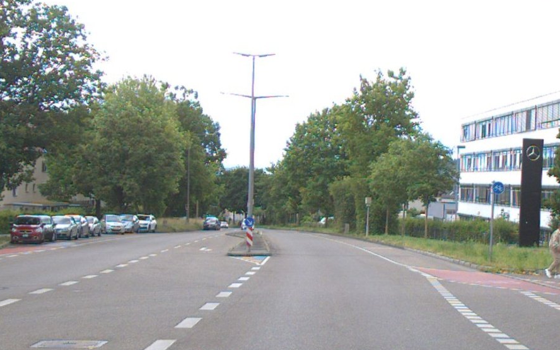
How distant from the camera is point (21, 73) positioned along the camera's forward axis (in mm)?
56177

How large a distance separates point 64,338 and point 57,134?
46199mm

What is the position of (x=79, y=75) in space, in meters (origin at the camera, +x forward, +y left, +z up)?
(57.04, 11.00, 5.17)

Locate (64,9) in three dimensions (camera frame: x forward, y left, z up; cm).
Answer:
(6032, 1246, 909)

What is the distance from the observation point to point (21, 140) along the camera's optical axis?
2204 inches

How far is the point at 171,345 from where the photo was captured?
486 inches

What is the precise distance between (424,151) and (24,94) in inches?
901

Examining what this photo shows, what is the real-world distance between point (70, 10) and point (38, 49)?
5.03m

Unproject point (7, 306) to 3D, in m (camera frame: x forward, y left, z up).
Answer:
(17.21, 4.54, -2.11)

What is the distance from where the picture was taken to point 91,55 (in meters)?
57.1

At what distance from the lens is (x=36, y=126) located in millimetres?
57777

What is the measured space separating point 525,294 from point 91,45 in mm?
41580

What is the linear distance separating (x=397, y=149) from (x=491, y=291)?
4351 cm

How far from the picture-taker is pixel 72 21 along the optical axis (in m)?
58.2

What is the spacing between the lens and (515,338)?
43.4 feet

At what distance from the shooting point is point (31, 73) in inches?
2236

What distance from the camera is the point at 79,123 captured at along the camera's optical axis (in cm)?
5926
